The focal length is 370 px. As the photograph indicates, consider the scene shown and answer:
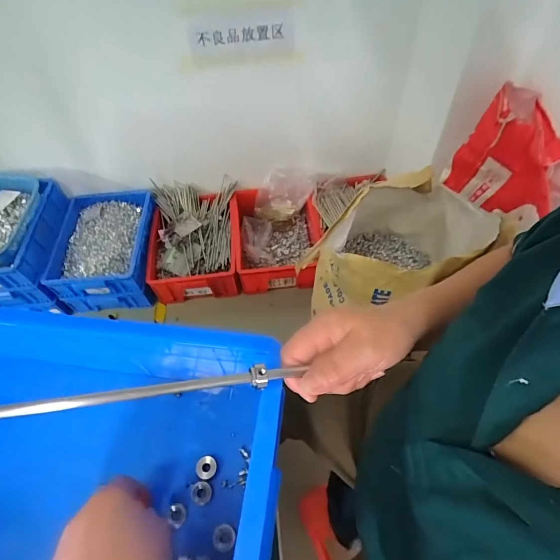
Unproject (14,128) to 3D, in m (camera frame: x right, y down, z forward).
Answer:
(-1.086, -0.619, 1.516)

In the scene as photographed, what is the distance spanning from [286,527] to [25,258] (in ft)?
3.730

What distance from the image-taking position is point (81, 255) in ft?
4.341

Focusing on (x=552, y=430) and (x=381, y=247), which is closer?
(x=552, y=430)

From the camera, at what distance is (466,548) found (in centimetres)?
19.2

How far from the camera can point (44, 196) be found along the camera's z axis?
4.571 ft

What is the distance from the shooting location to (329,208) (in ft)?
4.748

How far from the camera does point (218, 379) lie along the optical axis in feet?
0.905

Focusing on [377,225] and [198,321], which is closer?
[377,225]

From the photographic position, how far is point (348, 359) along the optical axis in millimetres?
281

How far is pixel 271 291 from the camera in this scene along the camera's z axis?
4.591ft

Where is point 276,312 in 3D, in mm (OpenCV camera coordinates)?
(-14, 120, 1378)

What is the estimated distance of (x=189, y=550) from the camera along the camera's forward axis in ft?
1.059

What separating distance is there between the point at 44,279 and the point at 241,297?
26.51 inches

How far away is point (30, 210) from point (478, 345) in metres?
1.535

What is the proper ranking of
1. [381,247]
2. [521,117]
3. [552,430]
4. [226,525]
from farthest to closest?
1. [381,247]
2. [521,117]
3. [226,525]
4. [552,430]

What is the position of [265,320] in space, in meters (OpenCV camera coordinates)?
(-0.053, 0.153, 1.393)

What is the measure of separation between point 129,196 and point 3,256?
494mm

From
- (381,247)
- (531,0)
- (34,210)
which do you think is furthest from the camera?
(34,210)

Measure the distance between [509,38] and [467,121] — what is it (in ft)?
0.591

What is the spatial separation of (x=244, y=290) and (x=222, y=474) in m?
1.041

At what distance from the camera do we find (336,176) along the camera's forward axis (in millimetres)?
1475
